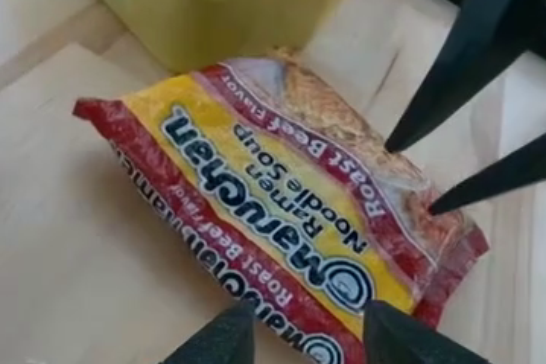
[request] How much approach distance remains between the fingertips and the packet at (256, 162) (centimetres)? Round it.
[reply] About 9 cm
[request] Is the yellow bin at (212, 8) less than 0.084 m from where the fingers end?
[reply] No
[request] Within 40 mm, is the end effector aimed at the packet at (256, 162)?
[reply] Yes
